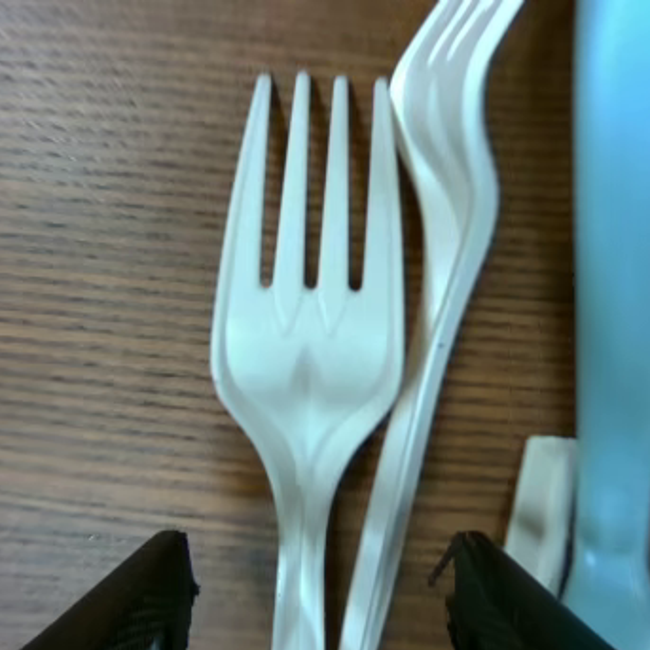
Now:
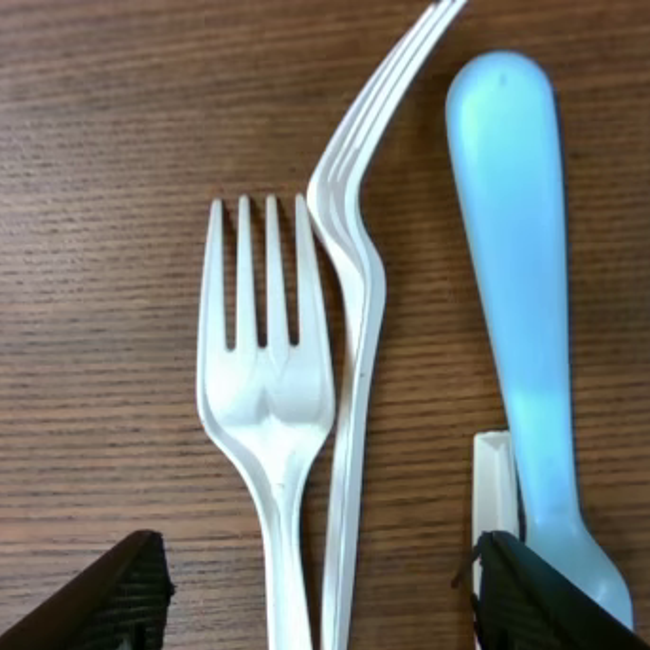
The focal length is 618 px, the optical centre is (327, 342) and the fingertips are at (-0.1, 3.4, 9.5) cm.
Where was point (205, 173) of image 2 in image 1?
[254, 27]
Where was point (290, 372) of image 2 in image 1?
[346, 326]
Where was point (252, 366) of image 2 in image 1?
[294, 312]
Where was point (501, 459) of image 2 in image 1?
[559, 473]
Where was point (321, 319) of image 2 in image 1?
[396, 258]
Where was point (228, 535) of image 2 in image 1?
[191, 514]
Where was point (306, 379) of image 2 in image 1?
[366, 339]
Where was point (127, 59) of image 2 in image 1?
out of view
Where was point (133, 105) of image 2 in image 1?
out of view
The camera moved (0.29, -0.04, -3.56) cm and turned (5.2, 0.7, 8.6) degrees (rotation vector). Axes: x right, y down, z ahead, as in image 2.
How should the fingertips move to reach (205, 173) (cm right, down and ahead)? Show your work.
Match in image 1: (254, 27)
Lens distortion: small
Without the rotation = (254, 27) rotated by (-5.2, -0.7, -8.6) degrees = (209, 108)
Shift in y = 108 − 173 = -65 px
Pixels from centre = 108 − 342 = -234 px
Depth = (focal length × move down − pixels from centre × move ahead) ÷ shift = (618 × (-0.04) − (-234) × (-3.56)) ÷ (-65) = (-24.72 − 833.04) ÷ (-65) = -857.76 ÷ (-65) = 13.2 cm
Right of the camera = (x − centre x) × depth ÷ focal length = (205 − 327) × 13.2 ÷ 618 = -2.6 cm
Down from the camera = (y − centre y) × depth ÷ focal length = (173 − 342) × 13.2 ÷ 618 = -3.6 cm
Offset = (right, down, depth) − fingertips = (-2.6, -3.6, 13.2) − (-0.1, 3.4, 9.5) = (-2.5, -7.0, 3.7) cm
Between the fingers? no
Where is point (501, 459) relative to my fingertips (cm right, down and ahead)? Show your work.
Match in image 1: (559, 473)
Lens distortion: small
Without the rotation = (559, 473) rotated by (-5.2, -0.7, -8.6) degrees = (577, 495)
Shift in x = 577 − 501 = 76 px
Pixels from centre = 577 − 327 = 250 px
Depth = (focal length × move right − pixels from centre × move ahead) ÷ shift = (618 × 0.29 − 250 × (-3.56)) ÷ 76 = (179.22 − (-890)) ÷ 76 = 1069.22 ÷ 76 = 14.1 cm
Right of the camera = (x − centre x) × depth ÷ focal length = (501 − 327) × 14.1 ÷ 618 = 4.0 cm
Down from the camera = (y − centre y) × depth ÷ focal length = (459 − 342) × 14.1 ÷ 618 = 2.7 cm
Offset = (right, down, depth) − fingertips = (4.0, 2.7, 14.1) − (-0.1, 3.4, 9.5) = (4.1, -0.7, 4.6) cm
Between the fingers? no
